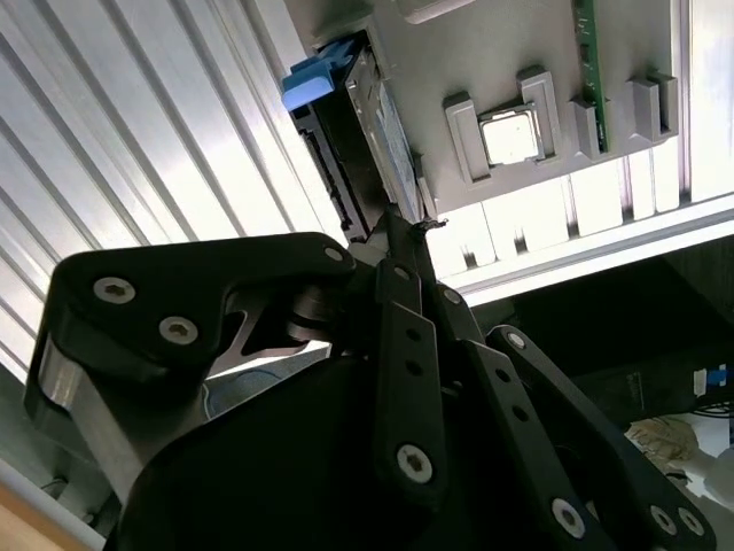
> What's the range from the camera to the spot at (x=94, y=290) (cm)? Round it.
Somewhere near 7 centimeters.
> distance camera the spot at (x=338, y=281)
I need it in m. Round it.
Approximately 0.11 meters.
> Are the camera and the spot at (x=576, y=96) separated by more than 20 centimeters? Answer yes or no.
Yes.
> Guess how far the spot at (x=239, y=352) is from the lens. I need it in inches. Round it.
4 inches or so.
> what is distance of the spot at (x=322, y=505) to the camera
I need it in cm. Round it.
Maybe 6 centimeters.
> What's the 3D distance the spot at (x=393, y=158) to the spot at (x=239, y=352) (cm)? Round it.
Just about 12 centimeters.
